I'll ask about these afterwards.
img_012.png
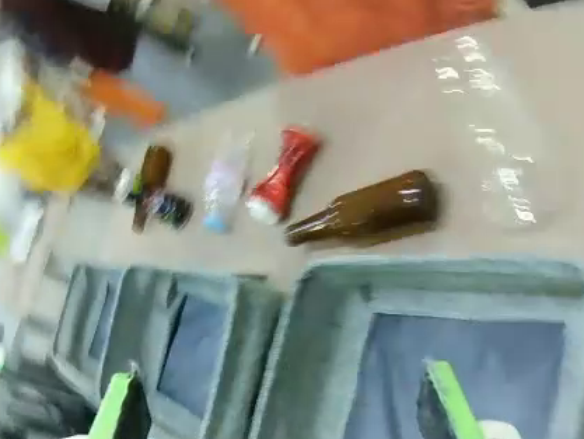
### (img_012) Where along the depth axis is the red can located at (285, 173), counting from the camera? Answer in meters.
0.66

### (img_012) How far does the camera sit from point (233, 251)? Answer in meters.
0.74

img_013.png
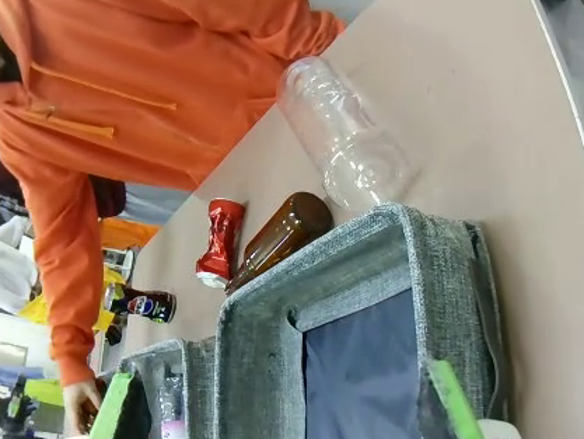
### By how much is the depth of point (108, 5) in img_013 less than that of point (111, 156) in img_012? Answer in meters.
2.15

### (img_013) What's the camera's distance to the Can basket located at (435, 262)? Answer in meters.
0.30

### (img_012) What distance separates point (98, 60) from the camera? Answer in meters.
2.08

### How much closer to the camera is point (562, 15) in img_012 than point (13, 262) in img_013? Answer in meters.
1.82

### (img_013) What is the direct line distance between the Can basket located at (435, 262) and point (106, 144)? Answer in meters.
0.66

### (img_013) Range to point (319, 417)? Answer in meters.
0.46

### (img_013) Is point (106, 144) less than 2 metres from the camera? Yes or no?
Yes.

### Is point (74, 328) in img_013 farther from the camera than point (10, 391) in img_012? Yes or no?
No.

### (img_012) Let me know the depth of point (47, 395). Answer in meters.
2.26

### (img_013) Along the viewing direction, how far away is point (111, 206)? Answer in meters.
2.26

